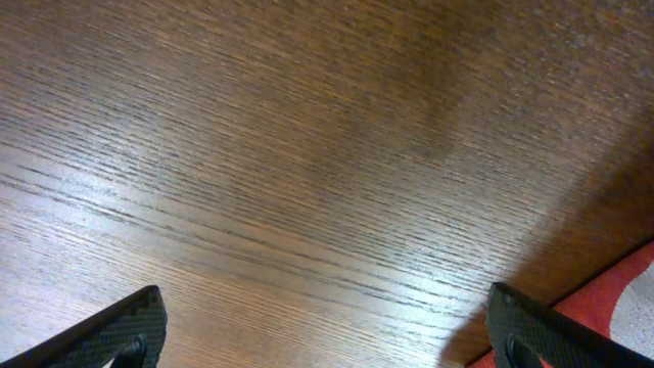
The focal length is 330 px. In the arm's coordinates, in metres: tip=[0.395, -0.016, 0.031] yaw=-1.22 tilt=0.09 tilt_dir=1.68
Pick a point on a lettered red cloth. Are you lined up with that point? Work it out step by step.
Lettered red cloth: at (609, 306)
Spot straight below the gripper: (334, 227)
Offset right in the image ≈ 0.104 m
Offset up in the image ≈ -0.021 m
Image right, in the arm's axes = (cos(yaw), sin(yaw)) = (cos(-1.22), sin(-1.22)) = (0.344, -0.939)
Image up, in the arm's axes = (-sin(yaw), cos(yaw)) = (0.939, 0.344)
Move = offset right × image right + offset up × image up = 0.104 × (0.344, -0.939) + (-0.021) × (0.939, 0.344) = (0.016, -0.105) m
Goal = tip + move = (0.395, -0.016) + (0.016, -0.105) = (0.411, -0.121) m
Length of the move = √(0.016² + (-0.105)²) = 0.106 m
Lined up (within 0.02 m)? 0.106 ≥ 0.02, so no
